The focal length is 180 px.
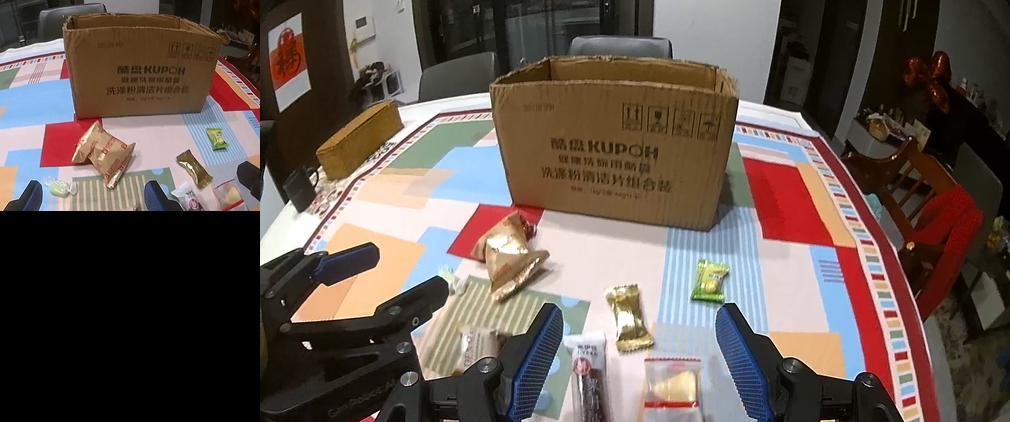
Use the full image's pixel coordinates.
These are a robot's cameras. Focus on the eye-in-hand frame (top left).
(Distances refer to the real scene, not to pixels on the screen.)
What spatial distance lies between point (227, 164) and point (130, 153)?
163 millimetres

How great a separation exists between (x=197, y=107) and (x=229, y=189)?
15.7 centimetres

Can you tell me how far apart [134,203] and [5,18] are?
1694 mm

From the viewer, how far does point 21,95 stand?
349 mm

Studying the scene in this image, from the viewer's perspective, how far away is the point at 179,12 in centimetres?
308.1

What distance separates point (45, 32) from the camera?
83.2cm

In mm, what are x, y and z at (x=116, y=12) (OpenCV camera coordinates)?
(-73, -748, 1295)

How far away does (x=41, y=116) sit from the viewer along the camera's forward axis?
0.974 feet

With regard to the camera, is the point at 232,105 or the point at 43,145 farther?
the point at 232,105

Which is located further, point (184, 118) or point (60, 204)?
point (184, 118)

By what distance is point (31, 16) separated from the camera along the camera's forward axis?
253.7cm

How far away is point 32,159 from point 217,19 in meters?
2.802

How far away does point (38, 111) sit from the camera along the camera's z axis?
1.004 ft

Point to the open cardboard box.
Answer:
(141, 70)

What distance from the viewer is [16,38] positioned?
1314mm

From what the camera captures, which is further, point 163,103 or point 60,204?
point 163,103

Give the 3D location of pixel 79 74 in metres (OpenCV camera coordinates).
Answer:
(-0.068, -0.044, 0.239)

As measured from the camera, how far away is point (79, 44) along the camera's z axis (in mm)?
213
